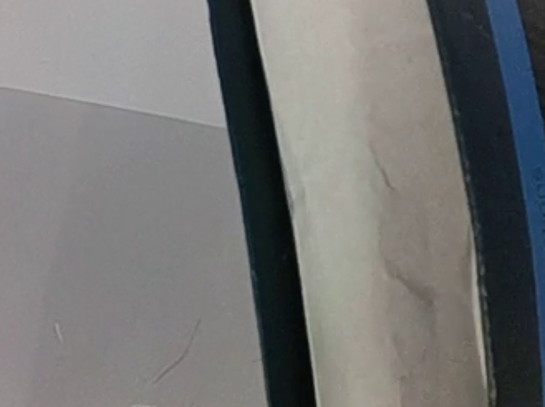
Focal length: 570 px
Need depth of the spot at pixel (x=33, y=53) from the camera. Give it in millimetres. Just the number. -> 776
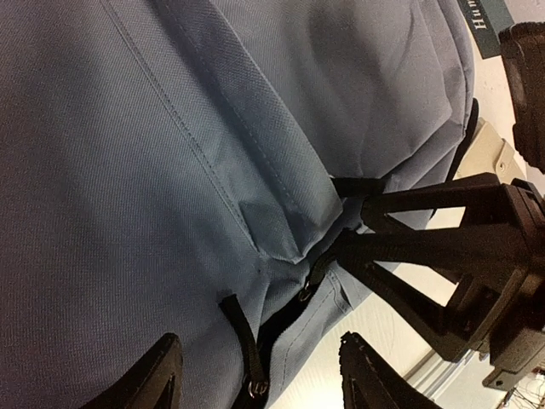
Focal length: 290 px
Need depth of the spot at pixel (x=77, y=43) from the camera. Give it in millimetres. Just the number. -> 98
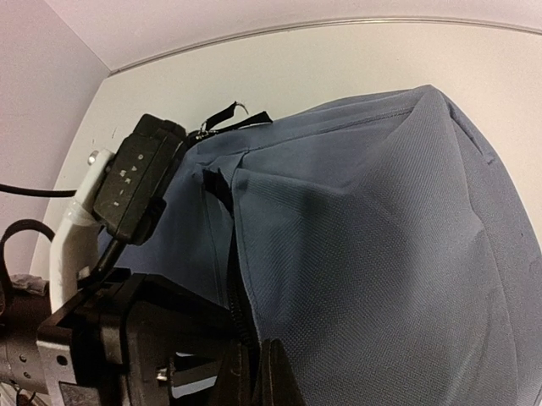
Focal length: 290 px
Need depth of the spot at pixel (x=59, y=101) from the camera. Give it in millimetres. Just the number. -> 516
